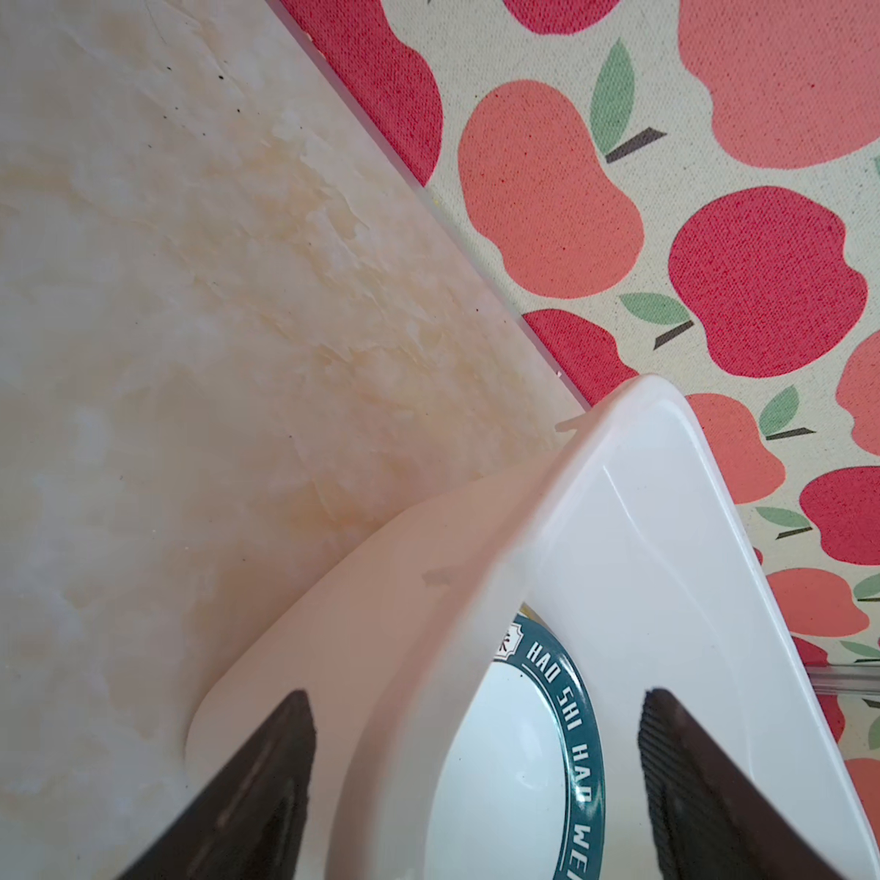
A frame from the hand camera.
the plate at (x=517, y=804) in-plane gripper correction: Right: 2 centimeters / down: 22 centimeters
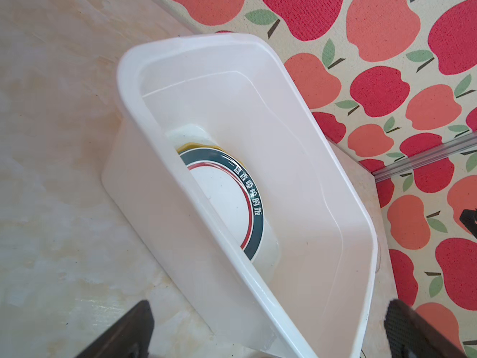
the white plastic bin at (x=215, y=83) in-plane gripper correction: Left: 7 centimeters / up: 4 centimeters
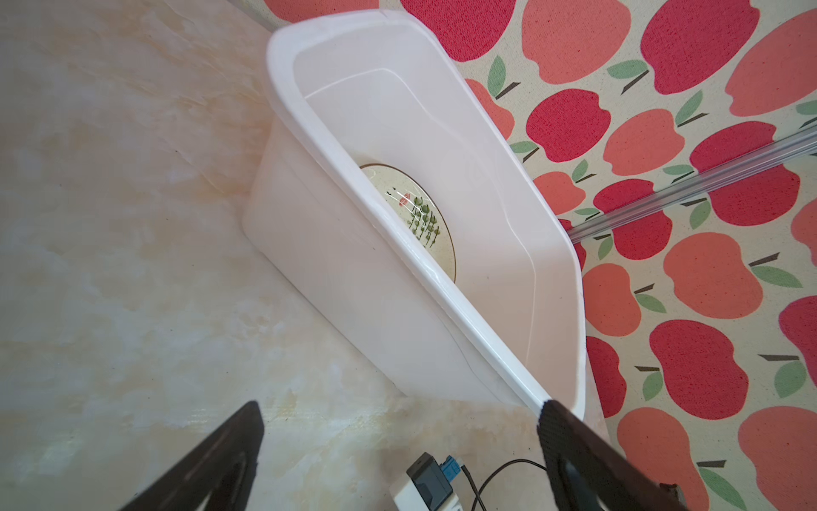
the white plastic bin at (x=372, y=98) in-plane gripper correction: Left: 3 centimeters / up: 9 centimeters
